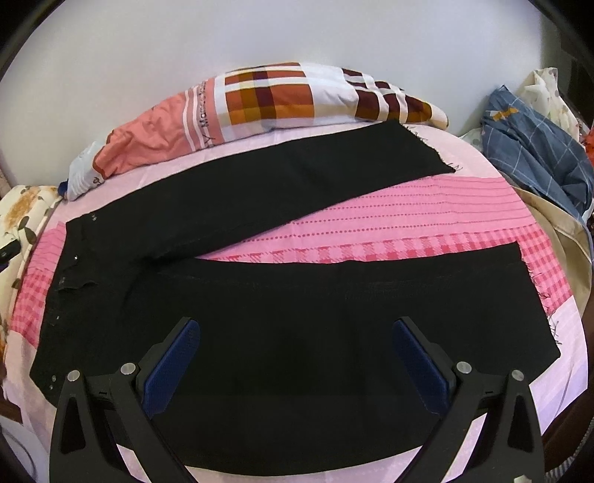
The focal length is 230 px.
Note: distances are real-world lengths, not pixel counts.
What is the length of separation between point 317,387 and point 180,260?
19.6 centimetres

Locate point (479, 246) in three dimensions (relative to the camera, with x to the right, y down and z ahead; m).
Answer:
(0.246, -0.007, 0.233)

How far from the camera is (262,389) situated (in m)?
0.159

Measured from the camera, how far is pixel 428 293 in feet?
0.668

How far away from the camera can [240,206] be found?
0.286m

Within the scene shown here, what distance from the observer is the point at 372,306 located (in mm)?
201

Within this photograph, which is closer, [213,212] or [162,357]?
[162,357]

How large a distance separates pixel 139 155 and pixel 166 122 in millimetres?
101

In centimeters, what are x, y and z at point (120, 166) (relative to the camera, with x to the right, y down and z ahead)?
(-43.8, -21.2, 41.1)

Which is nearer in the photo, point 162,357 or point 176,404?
point 162,357

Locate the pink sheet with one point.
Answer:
(408,233)

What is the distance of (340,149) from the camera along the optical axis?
0.368 m

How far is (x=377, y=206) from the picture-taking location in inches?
11.14

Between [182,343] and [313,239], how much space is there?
0.628 feet

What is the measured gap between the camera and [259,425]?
0.138 m

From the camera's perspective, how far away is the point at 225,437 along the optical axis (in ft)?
0.422

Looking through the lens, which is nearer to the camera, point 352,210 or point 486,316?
point 486,316

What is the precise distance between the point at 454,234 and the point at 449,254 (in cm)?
4.0
